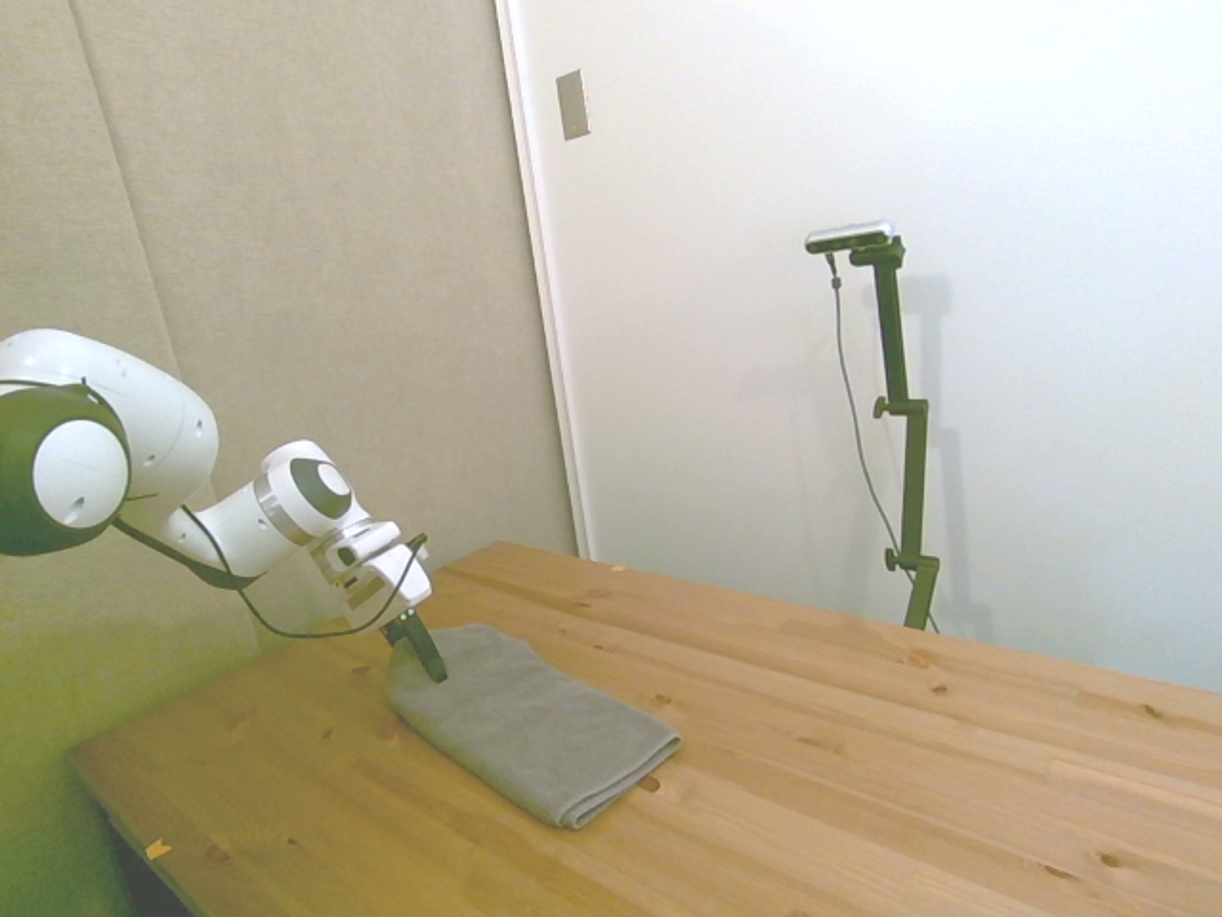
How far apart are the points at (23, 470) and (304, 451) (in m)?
0.490
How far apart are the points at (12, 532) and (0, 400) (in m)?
0.080
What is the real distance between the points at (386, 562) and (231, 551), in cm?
16.4
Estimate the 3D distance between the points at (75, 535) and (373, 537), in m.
0.430
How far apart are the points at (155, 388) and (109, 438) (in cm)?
12.5
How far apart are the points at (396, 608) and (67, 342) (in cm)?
46.6
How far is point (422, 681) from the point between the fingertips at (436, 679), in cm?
2.1
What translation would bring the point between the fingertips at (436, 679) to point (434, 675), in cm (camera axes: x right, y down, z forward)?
0.4, -1.2, -2.6
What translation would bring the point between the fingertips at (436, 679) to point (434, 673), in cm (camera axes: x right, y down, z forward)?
0.3, -1.4, -2.5
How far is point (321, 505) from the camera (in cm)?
84.6
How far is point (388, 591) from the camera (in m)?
0.903
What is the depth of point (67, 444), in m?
0.461
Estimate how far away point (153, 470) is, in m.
0.621
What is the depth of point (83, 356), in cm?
55.3
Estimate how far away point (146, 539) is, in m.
0.730
